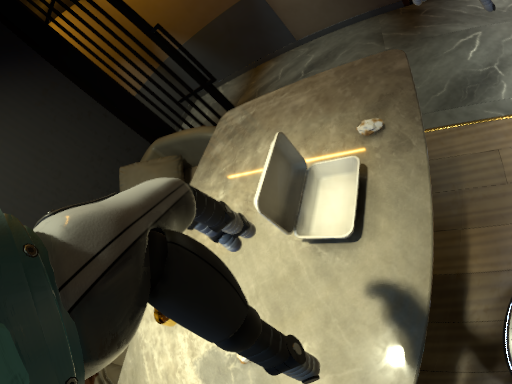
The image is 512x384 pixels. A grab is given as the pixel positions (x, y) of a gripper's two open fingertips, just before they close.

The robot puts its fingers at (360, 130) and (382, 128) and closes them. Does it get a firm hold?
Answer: No

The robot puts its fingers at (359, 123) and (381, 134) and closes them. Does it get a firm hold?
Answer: Yes

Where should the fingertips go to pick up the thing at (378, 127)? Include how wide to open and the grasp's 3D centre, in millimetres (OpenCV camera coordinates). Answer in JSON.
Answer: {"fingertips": [[362, 119], [374, 139]], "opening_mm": 79, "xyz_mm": [258, -146, 556]}

